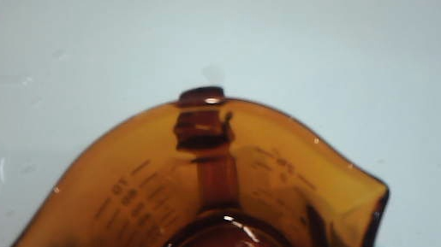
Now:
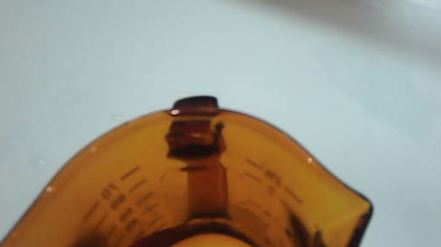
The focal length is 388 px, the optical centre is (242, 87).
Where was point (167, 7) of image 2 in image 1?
out of view
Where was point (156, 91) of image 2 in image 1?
out of view
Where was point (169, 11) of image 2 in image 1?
out of view
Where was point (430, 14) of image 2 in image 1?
out of view
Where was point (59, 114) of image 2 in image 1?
out of view
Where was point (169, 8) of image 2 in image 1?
out of view
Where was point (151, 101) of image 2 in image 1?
out of view
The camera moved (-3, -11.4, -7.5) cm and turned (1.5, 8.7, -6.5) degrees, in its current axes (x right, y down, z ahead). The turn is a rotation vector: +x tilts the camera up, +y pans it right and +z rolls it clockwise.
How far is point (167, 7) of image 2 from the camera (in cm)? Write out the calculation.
In image 1: out of view, so can't triangulate
Depth by eye: about 42.6 cm
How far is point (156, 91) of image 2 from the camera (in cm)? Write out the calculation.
In image 1: out of view, so can't triangulate
Depth by eye: about 34.1 cm
